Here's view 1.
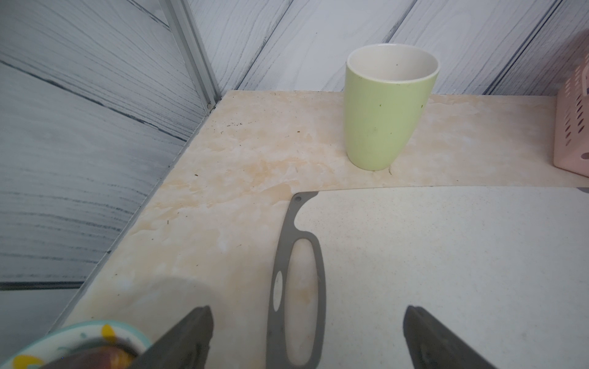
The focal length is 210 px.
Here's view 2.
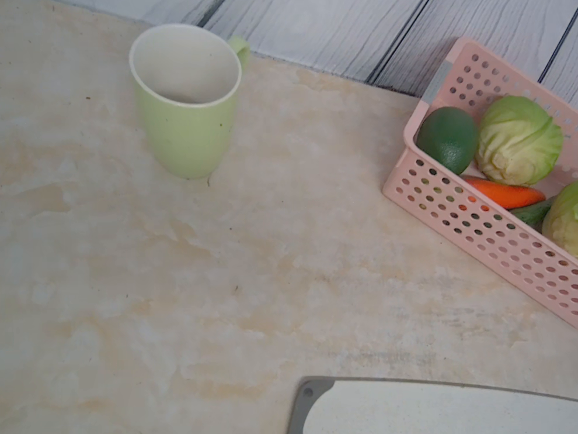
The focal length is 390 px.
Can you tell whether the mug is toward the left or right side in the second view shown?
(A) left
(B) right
(A) left
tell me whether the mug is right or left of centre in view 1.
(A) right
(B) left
(A) right
